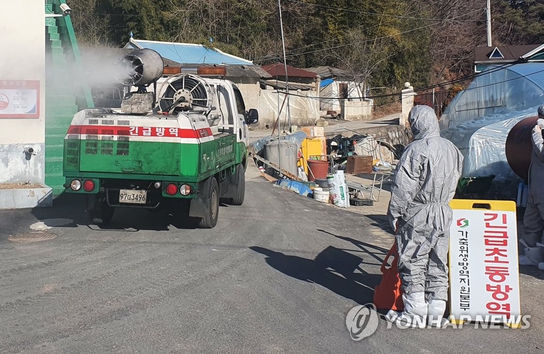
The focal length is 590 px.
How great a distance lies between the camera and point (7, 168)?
1183 centimetres

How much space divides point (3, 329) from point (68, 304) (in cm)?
74

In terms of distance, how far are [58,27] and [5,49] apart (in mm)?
3851

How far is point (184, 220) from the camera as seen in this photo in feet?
32.6

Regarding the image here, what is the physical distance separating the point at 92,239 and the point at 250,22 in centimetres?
3755

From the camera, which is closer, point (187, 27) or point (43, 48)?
point (43, 48)

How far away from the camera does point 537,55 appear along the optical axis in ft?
80.2

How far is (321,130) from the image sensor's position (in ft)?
80.8

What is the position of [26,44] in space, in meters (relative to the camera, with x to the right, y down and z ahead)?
(-4.87, -2.62, 11.73)

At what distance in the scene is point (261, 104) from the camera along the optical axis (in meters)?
33.8

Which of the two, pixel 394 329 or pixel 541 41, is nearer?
pixel 394 329

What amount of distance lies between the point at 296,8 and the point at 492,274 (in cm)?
4290

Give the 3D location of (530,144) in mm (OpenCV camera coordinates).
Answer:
(5035, -625, 11477)

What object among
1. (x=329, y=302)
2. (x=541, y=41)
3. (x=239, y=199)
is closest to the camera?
(x=329, y=302)

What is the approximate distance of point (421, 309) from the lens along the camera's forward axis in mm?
5207

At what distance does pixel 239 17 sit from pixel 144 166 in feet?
123

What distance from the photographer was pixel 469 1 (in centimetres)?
5500

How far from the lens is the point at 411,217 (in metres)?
5.16

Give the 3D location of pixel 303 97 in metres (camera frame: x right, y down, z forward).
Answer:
(1.92, -4.91, 36.53)

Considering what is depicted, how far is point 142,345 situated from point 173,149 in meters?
3.88

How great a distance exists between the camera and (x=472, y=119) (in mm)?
22438

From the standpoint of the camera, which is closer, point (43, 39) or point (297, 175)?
point (43, 39)

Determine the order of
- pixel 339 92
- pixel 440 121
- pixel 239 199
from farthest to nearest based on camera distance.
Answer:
pixel 339 92 → pixel 440 121 → pixel 239 199
